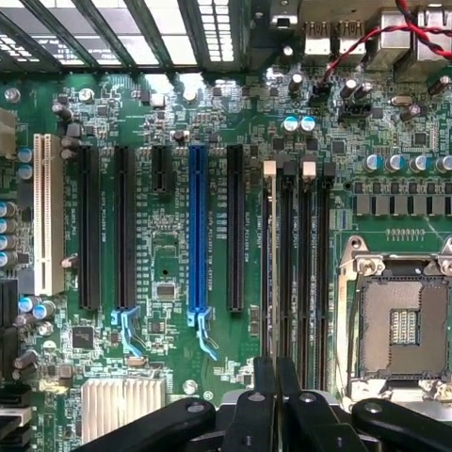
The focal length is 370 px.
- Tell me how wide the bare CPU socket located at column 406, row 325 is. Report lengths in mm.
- 49 millimetres
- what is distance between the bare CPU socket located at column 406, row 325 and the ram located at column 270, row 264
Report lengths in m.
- 0.085 metres
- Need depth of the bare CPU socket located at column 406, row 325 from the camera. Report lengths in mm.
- 209 millimetres
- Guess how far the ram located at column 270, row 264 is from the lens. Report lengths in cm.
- 20.8 centimetres
